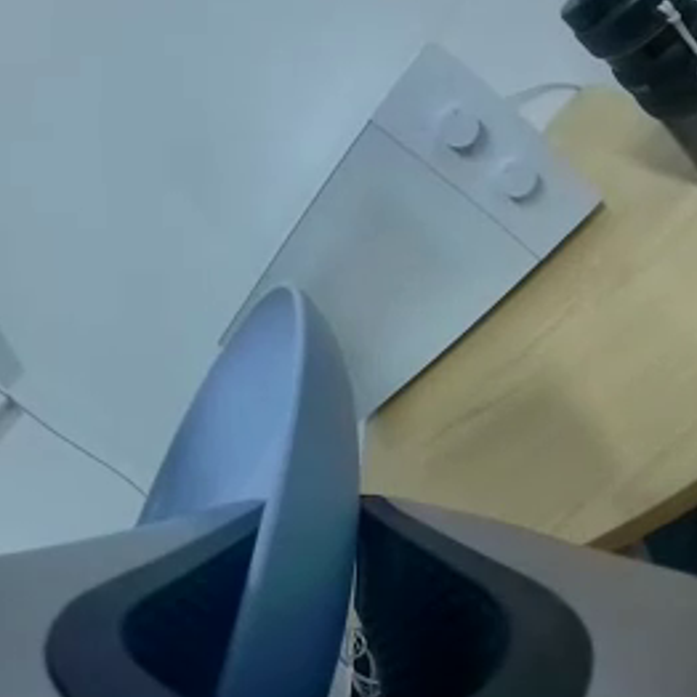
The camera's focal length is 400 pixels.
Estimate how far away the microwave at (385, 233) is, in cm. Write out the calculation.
True size ≈ 22.7 cm
Opposite edges: (325, 186), (485, 311)
Size in pixels = √((485 - 325)² + (311 - 186)²) = 203 px
Depth = focal length × true size / size in pixels = 400 × 22.7 / 203 = 44.7 cm
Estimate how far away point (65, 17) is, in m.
0.59
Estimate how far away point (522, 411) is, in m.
0.34
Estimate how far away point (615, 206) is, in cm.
36.2
